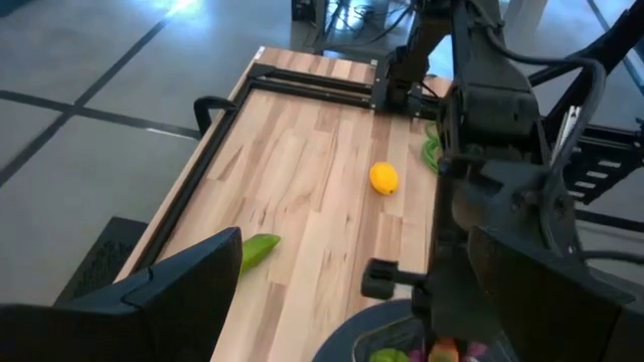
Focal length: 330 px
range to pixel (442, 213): 29.5 centimeters
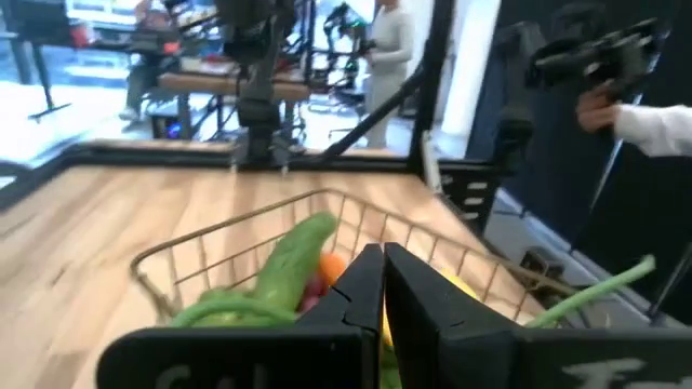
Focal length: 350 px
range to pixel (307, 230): 32.2 centimeters
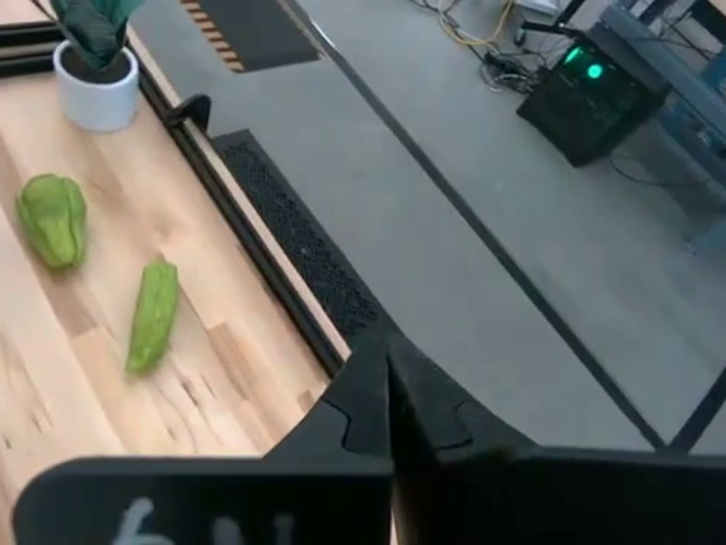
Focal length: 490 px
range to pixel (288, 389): 55.0 centimeters
